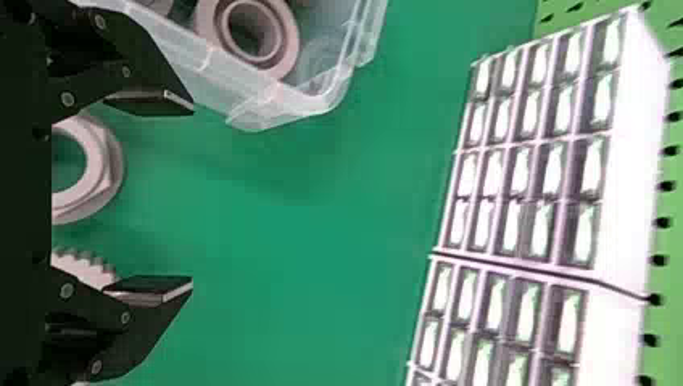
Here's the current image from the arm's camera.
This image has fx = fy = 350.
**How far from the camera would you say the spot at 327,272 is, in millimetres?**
436mm

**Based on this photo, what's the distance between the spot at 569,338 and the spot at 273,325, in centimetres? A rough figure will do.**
31cm

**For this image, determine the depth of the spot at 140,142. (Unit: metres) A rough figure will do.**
0.32m

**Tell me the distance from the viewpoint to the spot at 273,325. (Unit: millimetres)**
396mm

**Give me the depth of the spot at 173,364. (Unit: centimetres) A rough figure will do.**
34cm

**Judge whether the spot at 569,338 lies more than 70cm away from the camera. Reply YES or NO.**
NO

